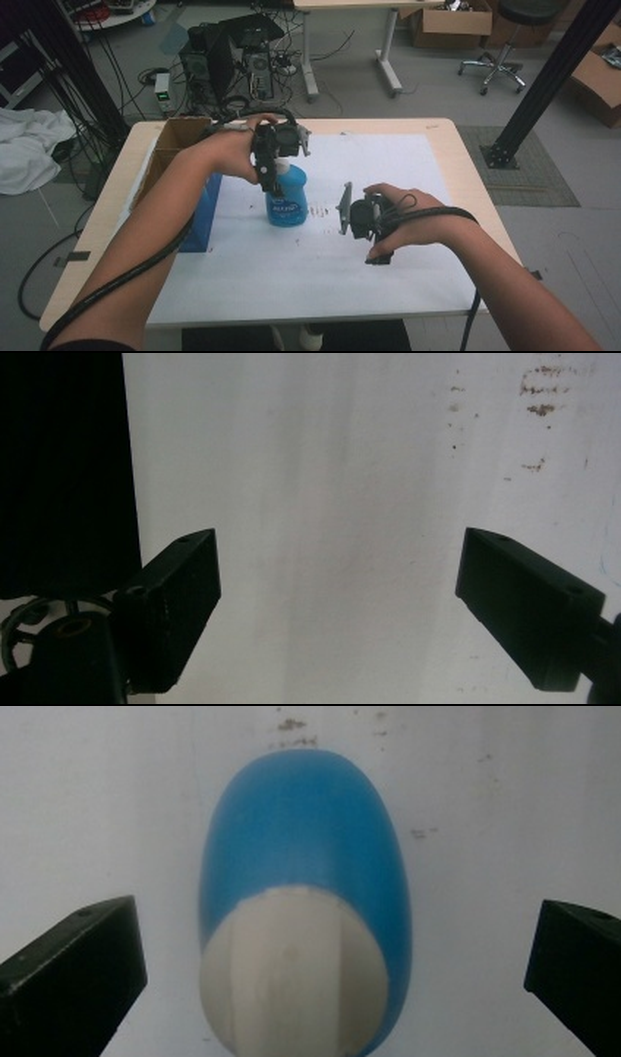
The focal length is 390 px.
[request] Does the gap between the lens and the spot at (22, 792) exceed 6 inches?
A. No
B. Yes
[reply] B.
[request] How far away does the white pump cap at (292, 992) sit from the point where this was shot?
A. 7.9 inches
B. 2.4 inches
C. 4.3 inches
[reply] B.
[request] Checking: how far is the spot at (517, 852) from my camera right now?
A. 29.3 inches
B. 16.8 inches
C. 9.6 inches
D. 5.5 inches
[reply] C.
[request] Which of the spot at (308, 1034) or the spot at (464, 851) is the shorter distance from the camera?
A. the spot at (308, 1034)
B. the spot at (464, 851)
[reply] A.
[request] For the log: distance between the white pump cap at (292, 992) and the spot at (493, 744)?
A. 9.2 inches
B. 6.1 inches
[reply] A.
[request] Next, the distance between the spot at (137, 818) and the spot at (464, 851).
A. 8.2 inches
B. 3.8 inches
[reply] A.
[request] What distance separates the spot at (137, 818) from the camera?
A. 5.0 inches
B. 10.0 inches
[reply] B.
